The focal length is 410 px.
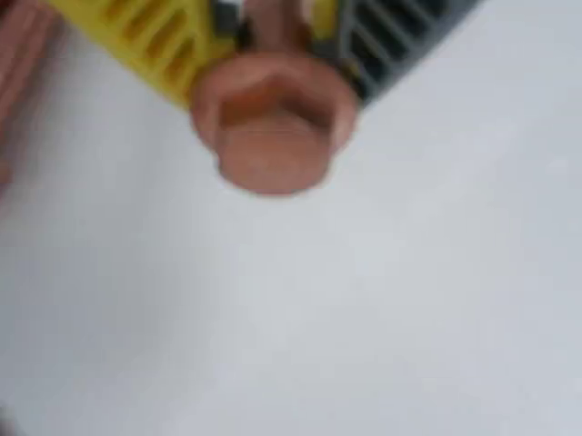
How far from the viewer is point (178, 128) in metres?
0.189

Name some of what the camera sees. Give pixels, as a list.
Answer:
- bolt (273, 127)

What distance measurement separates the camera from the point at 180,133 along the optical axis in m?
0.190

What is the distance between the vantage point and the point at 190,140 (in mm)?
190
